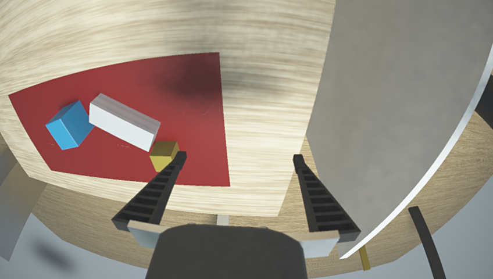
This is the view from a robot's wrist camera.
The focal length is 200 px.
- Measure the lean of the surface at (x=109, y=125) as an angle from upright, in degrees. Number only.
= 90
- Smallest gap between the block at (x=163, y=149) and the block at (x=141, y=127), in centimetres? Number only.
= 0.4
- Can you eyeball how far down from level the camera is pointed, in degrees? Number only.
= 50
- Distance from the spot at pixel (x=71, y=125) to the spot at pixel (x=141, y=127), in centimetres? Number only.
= 12.4
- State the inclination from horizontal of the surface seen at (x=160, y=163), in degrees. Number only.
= 0
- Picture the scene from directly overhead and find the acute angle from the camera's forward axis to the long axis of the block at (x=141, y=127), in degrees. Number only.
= 59
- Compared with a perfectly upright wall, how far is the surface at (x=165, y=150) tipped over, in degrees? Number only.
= 0
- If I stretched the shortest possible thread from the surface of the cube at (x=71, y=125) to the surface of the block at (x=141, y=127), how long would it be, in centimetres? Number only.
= 2.9
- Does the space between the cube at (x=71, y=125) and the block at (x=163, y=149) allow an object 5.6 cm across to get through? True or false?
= True
